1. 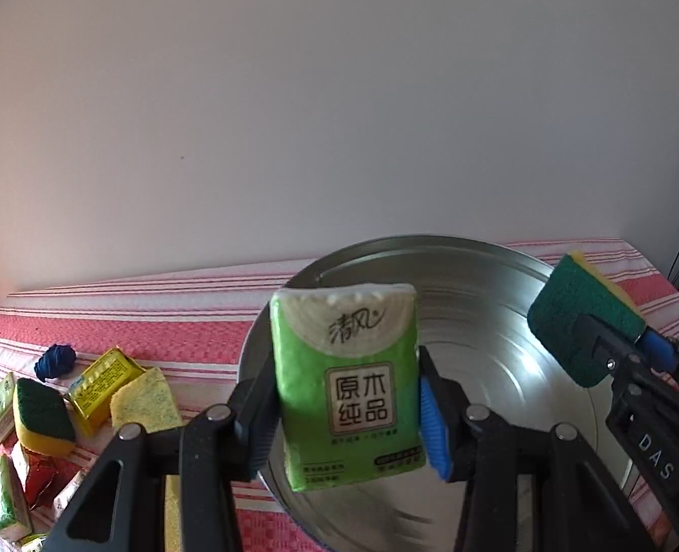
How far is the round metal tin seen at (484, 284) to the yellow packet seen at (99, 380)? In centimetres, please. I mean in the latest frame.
34.5 centimeters
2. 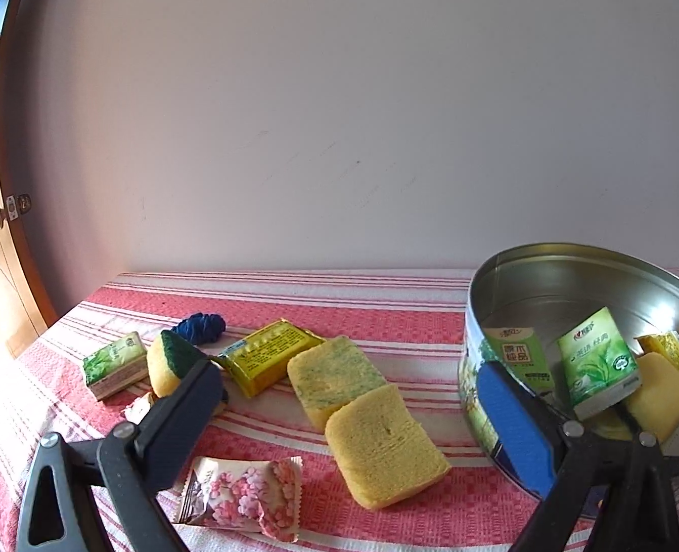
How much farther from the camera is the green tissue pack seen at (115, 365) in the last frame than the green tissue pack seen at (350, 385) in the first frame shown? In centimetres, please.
12.5 centimeters
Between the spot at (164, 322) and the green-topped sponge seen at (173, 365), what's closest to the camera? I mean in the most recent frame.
the green-topped sponge seen at (173, 365)
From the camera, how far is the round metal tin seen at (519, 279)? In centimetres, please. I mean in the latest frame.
25.9 centimeters
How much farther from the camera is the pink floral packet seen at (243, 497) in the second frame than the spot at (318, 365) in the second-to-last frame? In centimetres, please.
3.9 centimeters
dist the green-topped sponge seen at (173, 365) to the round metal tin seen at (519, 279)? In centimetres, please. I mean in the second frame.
29.3 centimeters
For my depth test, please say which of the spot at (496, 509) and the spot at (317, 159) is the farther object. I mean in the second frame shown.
the spot at (317, 159)
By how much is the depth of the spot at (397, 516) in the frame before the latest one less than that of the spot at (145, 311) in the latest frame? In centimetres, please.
20.6 centimeters
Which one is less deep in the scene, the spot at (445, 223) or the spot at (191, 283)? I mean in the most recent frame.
the spot at (445, 223)
